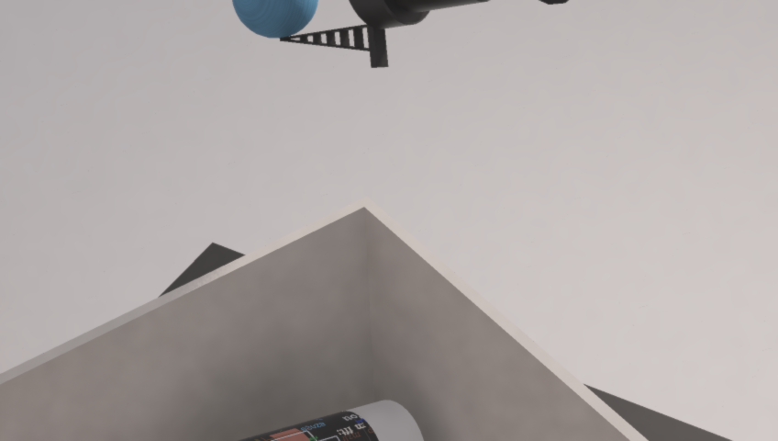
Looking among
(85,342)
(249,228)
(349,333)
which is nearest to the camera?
(85,342)

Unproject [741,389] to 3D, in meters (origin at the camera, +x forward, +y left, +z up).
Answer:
(2.201, -0.599, -0.286)

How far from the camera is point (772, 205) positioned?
2.561 meters

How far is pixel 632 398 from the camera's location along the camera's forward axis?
219.2 centimetres

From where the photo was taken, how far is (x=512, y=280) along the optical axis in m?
2.420

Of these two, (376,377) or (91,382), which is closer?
(91,382)

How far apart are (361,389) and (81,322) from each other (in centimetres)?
139.8

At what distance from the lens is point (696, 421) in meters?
2.150

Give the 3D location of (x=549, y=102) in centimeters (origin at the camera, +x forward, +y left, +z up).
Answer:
(284.7, -35.2, 25.9)

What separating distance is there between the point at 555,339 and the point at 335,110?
820 millimetres

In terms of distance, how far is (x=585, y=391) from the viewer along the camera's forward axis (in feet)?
2.684

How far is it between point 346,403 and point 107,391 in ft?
0.794

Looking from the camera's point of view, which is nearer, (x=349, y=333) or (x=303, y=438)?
(x=303, y=438)

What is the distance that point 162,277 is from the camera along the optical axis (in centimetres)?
245.4

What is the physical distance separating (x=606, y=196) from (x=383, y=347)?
1.626 meters

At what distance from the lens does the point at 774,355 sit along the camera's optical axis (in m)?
2.257

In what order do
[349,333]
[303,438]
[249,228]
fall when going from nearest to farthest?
[303,438] → [349,333] → [249,228]

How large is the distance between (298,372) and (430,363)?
0.111 metres

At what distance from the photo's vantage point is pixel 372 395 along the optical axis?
1.096 m

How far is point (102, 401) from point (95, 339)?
0.192 feet

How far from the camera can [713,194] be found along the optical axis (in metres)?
2.592

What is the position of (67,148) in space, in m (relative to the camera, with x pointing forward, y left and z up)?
(2.772, 0.688, 0.154)
